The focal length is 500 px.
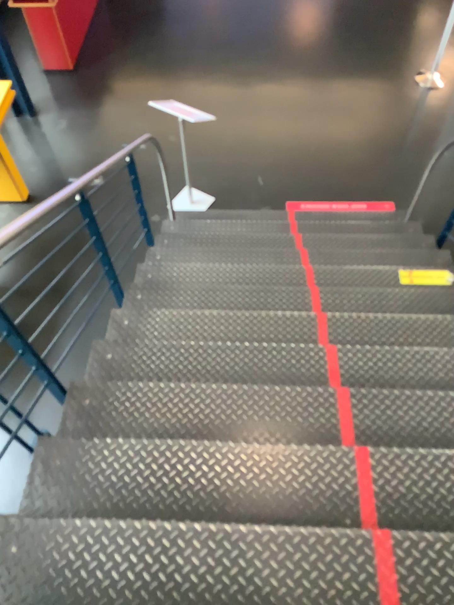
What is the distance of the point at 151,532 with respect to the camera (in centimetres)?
145

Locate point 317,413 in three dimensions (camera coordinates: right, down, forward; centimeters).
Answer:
(36, 47, 198)

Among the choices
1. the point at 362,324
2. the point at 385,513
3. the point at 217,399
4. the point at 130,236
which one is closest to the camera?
the point at 385,513

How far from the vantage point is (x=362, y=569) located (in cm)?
136

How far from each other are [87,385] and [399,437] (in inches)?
50.9

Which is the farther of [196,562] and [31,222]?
[31,222]

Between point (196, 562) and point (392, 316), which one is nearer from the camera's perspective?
point (196, 562)

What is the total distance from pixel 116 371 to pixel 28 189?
121 inches

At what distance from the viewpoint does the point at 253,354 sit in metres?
2.36

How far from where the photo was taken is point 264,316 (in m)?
2.67

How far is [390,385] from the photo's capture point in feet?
7.07

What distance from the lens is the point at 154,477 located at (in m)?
1.67

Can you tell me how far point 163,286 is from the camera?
3078 millimetres

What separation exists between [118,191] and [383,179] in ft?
8.54

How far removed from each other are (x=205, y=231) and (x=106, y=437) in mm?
2384

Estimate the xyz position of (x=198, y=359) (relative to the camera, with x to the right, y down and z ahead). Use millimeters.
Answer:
(-129, 296, 2342)

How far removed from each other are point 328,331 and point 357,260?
0.97 meters

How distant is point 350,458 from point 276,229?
8.35ft

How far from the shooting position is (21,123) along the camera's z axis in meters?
4.59

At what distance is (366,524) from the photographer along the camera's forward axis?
4.82 feet

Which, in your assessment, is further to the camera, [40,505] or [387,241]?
[387,241]

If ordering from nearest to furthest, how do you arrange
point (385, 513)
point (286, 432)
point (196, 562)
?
1. point (196, 562)
2. point (385, 513)
3. point (286, 432)

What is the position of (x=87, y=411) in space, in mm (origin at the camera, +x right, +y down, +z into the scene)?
(-557, 462, 2004)
